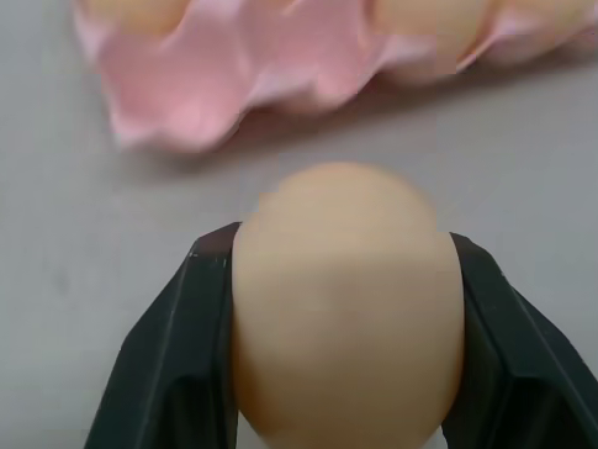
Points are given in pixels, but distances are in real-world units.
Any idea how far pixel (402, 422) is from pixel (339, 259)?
around 0.024 m
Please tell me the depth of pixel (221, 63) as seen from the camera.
around 0.154 m
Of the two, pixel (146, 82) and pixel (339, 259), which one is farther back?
pixel (146, 82)
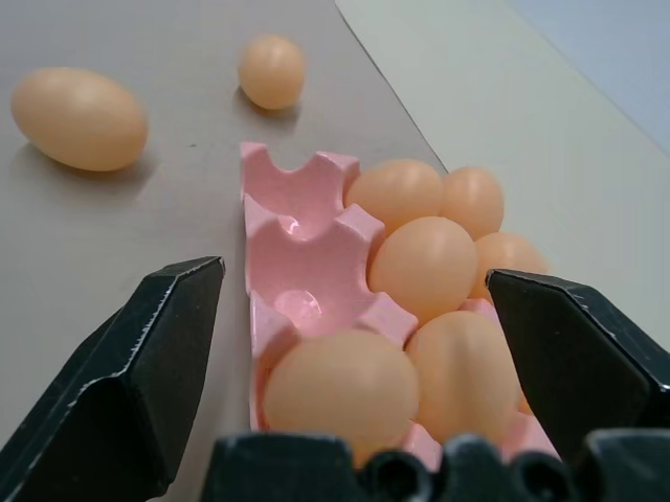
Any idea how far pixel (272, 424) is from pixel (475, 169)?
around 0.156 m
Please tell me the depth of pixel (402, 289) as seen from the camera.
around 0.152 m
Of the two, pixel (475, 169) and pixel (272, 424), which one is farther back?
pixel (475, 169)
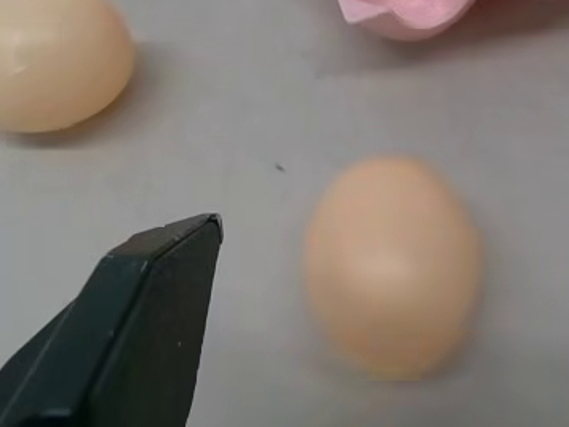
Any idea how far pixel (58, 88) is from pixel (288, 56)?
around 0.065 m
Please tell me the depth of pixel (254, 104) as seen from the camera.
around 0.184 m
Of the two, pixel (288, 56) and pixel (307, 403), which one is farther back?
pixel (288, 56)
